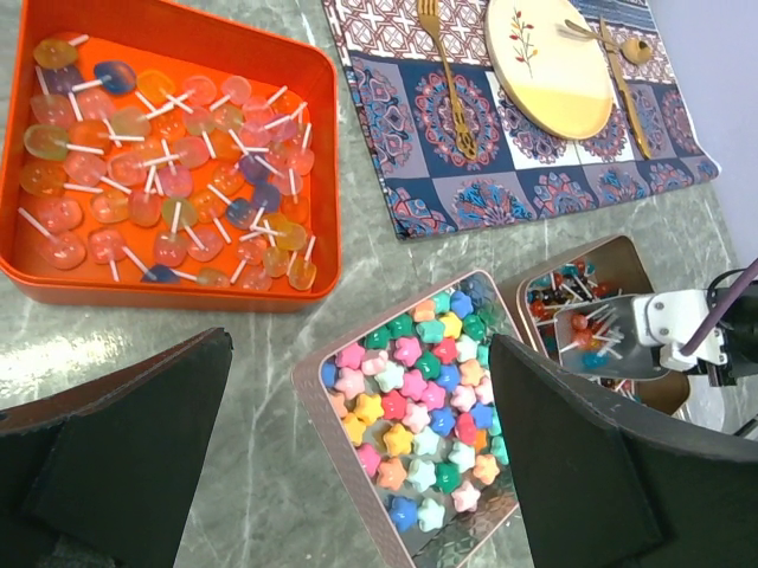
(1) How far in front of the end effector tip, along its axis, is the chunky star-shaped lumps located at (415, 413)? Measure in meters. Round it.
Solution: 0.07 m or so.
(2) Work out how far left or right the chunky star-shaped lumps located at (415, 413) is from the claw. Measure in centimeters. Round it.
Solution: Something like 3 cm right.
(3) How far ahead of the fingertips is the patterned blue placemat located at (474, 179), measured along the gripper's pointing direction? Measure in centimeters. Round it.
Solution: Around 29 cm to go.
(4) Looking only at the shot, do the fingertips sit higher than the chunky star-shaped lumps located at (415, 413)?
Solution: Yes.
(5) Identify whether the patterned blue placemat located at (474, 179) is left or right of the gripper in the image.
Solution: I'd say right.
